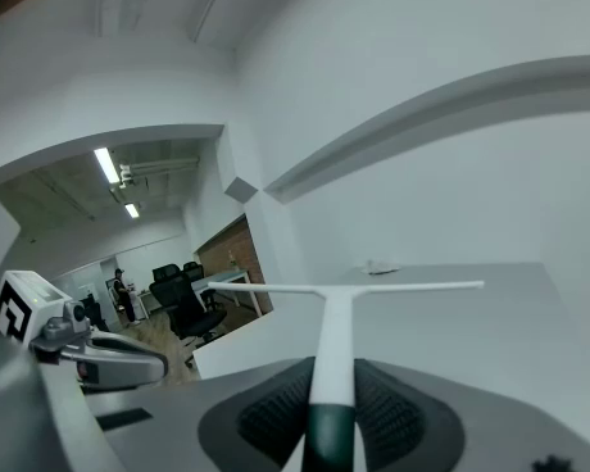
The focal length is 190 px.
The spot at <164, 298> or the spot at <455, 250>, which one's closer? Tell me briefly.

Pretty sure it's the spot at <455, 250>.

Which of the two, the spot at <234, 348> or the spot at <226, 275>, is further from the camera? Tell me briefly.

It would be the spot at <226, 275>.

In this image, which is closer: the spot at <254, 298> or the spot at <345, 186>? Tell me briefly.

The spot at <345, 186> sits closer.

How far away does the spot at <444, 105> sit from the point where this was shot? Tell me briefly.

It's about 600 mm away.

